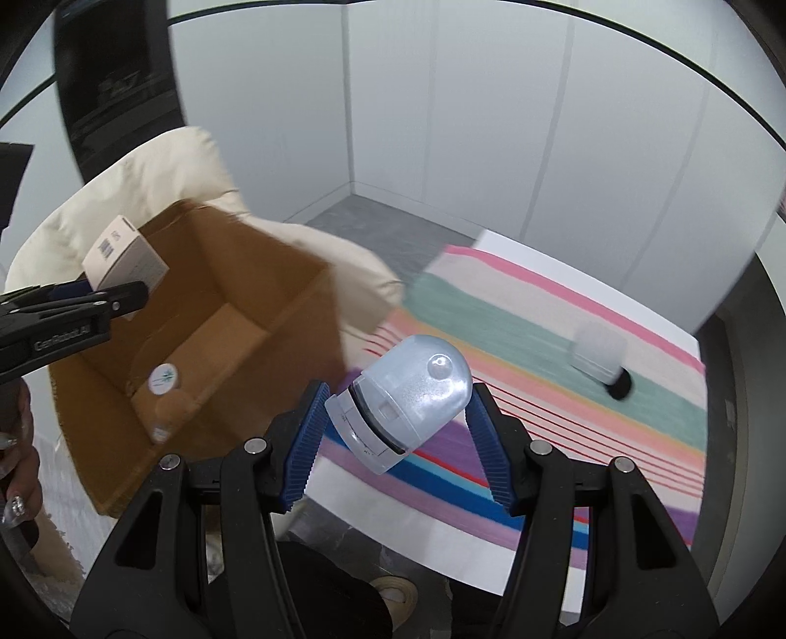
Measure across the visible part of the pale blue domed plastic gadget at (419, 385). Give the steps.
Physical span ≈ 5.5 cm
Edge pixels: (346, 445), (460, 353)
Span in the image = √((460 − 346)² + (445 − 353)²) = 146 px
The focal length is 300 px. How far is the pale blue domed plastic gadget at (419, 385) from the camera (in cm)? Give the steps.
Distance from the camera = focal length × physical span / span in the image = 300 × 5.5 / 146 = 11.3 cm
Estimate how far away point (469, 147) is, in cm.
103.5
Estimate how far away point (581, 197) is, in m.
0.901
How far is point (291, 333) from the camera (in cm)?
22.0
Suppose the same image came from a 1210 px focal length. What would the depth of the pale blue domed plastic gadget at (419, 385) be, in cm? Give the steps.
Distance from the camera = focal length × physical span / span in the image = 1210 × 5.5 / 146 = 45.6 cm
